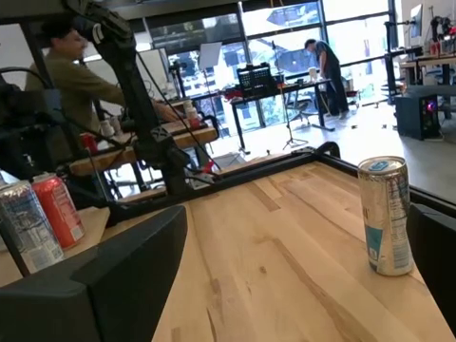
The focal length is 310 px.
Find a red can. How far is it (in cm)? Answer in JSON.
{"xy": [49, 188], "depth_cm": 47.6}
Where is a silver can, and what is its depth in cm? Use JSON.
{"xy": [383, 170], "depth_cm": 32.5}
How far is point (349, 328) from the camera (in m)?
0.31
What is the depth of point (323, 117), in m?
4.18
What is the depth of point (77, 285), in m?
0.06
